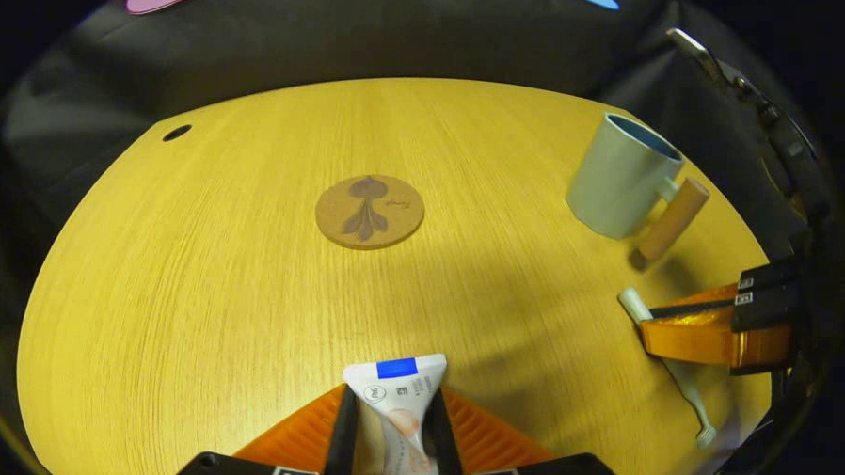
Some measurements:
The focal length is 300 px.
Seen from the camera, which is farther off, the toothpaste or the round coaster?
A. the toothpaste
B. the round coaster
B
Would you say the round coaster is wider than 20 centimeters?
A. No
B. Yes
A
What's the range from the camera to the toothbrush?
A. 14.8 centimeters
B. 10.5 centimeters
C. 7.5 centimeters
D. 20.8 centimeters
A
